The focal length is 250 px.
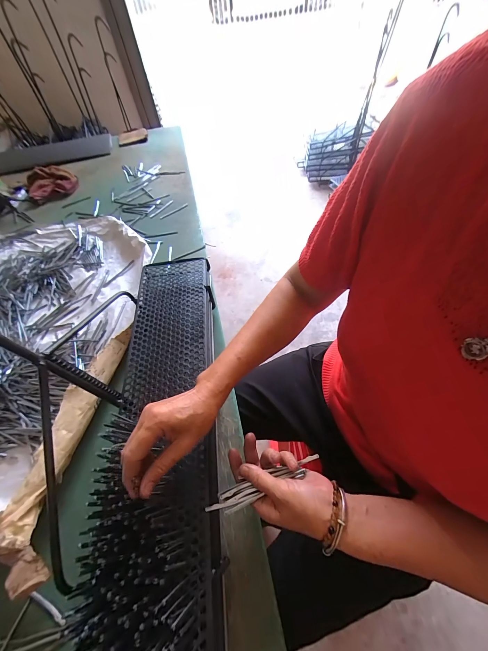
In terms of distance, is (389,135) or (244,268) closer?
(389,135)

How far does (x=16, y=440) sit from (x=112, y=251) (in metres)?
0.491

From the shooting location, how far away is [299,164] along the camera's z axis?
2.188 meters

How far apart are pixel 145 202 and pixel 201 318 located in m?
0.649

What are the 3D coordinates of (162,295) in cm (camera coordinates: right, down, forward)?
(-16.6, -6.1, 50.6)

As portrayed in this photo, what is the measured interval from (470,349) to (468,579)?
0.217 metres

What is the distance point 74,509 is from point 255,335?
40.0 centimetres

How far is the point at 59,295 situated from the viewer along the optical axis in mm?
641

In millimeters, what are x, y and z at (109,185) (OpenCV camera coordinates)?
(-533, -554, 984)

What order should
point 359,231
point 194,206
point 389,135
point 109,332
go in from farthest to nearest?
point 194,206
point 109,332
point 359,231
point 389,135

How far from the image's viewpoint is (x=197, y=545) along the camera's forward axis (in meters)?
0.279

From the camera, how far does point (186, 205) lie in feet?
2.750

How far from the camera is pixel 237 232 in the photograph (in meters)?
1.831

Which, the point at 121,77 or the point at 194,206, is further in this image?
the point at 121,77

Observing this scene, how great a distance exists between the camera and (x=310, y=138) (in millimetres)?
2064

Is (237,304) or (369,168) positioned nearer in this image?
(369,168)

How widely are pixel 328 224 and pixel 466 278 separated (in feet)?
0.482

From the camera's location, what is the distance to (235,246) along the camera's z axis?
5.769ft

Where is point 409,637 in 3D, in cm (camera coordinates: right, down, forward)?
(45.5, 85.6, 67.9)

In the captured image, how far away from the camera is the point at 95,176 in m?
1.080

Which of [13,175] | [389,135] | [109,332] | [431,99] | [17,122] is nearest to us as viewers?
[431,99]

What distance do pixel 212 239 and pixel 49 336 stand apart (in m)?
1.251

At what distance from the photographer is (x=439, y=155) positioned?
177 mm
